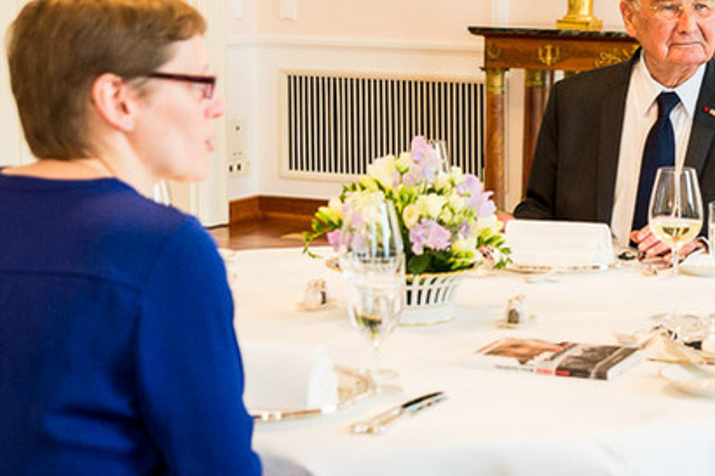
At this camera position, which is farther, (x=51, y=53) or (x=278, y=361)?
(x=278, y=361)

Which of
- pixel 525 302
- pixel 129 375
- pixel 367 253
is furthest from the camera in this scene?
pixel 525 302

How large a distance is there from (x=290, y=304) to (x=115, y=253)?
92cm

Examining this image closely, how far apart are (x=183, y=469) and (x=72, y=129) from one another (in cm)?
39

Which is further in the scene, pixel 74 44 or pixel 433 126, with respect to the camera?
pixel 433 126

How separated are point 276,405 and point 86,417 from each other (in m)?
0.40

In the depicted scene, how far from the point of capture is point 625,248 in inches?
125

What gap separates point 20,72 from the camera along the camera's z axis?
6.09 feet

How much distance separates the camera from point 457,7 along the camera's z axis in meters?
7.71

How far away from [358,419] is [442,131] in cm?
585

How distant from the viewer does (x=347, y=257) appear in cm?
215

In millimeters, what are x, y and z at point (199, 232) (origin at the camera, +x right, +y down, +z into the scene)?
(-165, -6, 1785)

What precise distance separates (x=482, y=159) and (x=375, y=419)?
5799 mm

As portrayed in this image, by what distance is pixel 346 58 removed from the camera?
8.04 m

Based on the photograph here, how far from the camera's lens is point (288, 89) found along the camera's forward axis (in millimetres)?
8205

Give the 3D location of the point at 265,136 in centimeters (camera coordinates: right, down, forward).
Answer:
(-45, -50, 829)

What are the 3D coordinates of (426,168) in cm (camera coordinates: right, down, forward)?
(10, -10, 243)

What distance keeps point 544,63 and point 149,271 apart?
215 inches

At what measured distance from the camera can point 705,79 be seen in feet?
11.4

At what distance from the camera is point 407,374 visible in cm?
218

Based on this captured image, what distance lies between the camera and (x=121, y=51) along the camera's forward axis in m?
1.82

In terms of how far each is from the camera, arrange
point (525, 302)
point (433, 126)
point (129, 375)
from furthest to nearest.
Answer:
point (433, 126) > point (525, 302) > point (129, 375)

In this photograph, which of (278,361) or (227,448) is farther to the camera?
(278,361)
